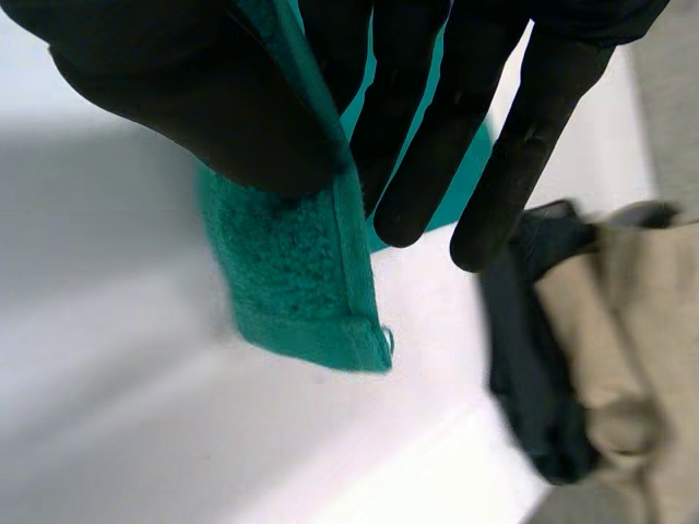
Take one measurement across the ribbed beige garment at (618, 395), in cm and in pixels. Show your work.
Physical span ≈ 20.2 cm
Opposite edges: (618, 227), (618, 493)
Span in pixels = 493 - 227 = 266 px
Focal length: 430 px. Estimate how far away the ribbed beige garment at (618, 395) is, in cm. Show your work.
Distance from the camera = focal length * physical span / span in pixels = 430 * 20.2 / 266 = 32.7 cm
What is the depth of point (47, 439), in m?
0.186
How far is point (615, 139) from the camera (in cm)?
56.2
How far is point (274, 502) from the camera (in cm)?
24.3
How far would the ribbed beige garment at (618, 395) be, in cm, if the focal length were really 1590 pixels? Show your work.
Distance from the camera = focal length * physical span / span in pixels = 1590 * 20.2 / 266 = 120.7 cm
